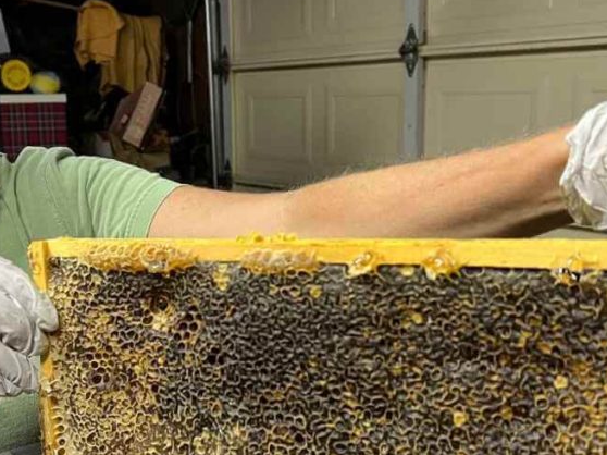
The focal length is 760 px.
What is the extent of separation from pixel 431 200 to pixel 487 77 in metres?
2.56

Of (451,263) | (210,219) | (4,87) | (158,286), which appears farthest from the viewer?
(4,87)

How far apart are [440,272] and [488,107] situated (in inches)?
112

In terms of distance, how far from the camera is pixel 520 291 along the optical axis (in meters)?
0.67

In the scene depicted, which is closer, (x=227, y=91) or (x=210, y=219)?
(x=210, y=219)

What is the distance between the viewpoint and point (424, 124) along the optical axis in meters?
3.66

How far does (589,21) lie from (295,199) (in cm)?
231

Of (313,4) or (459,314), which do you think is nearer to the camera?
(459,314)

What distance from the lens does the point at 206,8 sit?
15.3 ft

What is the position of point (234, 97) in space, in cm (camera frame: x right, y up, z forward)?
(-43, 79, 468)

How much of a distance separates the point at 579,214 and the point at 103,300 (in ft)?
1.68

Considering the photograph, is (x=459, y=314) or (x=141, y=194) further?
(x=141, y=194)

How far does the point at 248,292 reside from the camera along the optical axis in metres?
0.77

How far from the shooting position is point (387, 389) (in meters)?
0.72

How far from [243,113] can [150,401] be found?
12.9 feet

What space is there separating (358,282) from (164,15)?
15.4ft

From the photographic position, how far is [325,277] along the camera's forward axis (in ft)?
2.41

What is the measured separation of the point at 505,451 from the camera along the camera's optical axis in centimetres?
69

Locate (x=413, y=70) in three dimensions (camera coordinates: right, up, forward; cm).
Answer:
(50, 72, 362)

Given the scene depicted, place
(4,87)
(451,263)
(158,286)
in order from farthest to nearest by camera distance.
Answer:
(4,87) > (158,286) > (451,263)

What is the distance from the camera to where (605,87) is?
120 inches

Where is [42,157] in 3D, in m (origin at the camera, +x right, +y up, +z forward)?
(-0.49, 0.13, 1.38)

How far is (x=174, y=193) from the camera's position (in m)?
1.32
